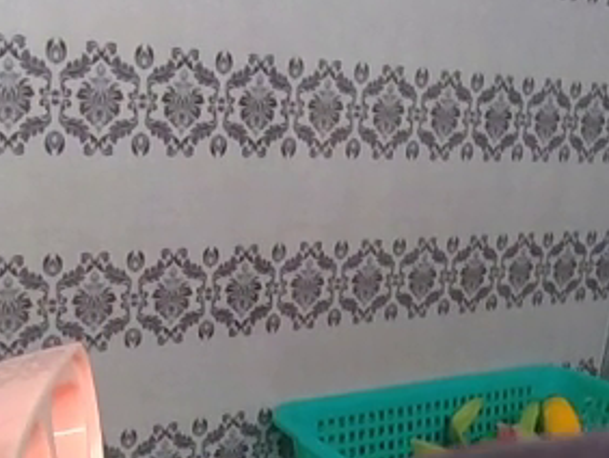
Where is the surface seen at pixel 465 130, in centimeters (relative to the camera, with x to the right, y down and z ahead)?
(13.0, -7.9, 73.7)

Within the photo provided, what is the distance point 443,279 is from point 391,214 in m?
0.089

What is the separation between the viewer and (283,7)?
24.21 inches

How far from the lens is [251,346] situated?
0.651 meters

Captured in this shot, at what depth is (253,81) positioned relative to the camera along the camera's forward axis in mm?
612

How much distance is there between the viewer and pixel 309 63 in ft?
2.087

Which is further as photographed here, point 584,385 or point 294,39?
point 584,385

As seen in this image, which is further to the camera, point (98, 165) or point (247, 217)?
point (247, 217)

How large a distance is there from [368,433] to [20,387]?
66.9 cm

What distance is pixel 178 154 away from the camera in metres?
0.586

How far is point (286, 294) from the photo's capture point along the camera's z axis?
66.1cm

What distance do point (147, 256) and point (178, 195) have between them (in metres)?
0.047

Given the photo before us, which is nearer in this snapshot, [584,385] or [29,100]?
[29,100]

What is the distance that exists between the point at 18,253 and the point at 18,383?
487 millimetres

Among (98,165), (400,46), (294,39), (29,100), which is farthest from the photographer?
(400,46)

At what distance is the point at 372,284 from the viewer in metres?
0.710

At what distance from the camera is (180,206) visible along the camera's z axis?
594 millimetres

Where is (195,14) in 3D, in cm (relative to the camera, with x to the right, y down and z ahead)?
(-7.3, -14.1, 57.7)

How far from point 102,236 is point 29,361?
49.7cm

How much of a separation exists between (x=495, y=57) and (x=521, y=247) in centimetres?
17.5

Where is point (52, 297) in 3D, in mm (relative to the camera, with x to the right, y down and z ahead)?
(-167, 44, 548)

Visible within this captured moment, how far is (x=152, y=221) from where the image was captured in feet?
1.913

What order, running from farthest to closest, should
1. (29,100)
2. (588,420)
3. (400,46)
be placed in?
1. (588,420)
2. (400,46)
3. (29,100)
